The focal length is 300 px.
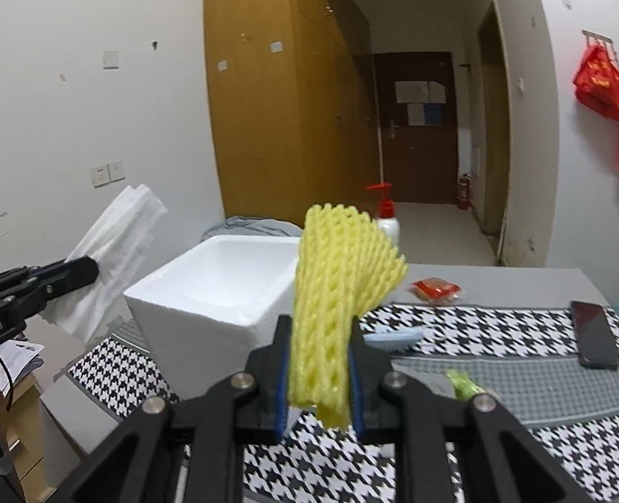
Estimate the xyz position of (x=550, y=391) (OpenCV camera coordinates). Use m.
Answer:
(0.297, 0.177, 0.244)

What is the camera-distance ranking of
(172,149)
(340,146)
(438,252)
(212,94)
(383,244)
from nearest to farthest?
1. (383,244)
2. (172,149)
3. (212,94)
4. (340,146)
5. (438,252)

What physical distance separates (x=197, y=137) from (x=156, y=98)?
0.375 m

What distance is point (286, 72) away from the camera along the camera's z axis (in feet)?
4.379

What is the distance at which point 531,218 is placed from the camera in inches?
52.39

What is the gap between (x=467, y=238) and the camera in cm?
257.5

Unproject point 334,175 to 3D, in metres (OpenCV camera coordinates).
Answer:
(0.170, -0.524, 1.993)

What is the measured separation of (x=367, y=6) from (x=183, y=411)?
12.953 ft

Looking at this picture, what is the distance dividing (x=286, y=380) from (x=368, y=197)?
3.127 metres

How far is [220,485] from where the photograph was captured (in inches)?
1.73

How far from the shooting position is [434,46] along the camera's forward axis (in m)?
2.872

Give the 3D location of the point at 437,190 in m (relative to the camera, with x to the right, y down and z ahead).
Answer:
(1.714, -0.814, 3.662)

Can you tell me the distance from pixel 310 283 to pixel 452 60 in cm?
409.5

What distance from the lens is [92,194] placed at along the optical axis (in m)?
0.973

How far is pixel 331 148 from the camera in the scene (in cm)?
190.8

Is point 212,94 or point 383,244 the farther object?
point 212,94

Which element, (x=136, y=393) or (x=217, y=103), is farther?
(x=217, y=103)

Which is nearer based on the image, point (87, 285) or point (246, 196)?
point (87, 285)

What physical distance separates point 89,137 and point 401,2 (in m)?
3.482

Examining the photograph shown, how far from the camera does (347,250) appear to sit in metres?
0.127

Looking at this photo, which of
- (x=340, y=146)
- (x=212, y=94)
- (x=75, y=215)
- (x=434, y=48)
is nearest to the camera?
(x=75, y=215)

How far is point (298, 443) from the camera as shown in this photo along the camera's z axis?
26.5 cm

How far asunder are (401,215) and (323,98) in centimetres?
202.8
